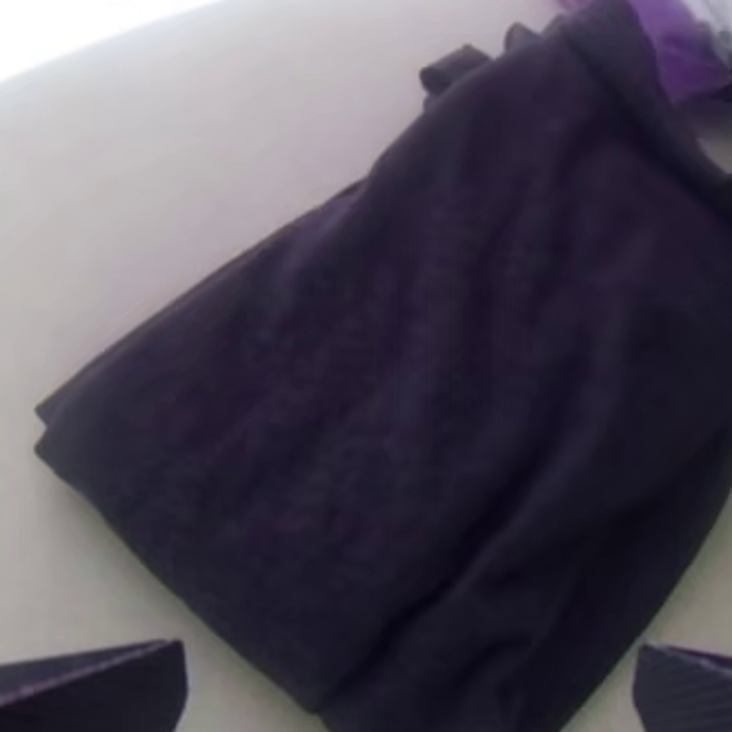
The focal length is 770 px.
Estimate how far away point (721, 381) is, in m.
0.273
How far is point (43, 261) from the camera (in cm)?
24.0
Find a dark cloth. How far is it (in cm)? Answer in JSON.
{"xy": [406, 443], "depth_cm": 20.9}
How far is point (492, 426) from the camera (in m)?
0.215
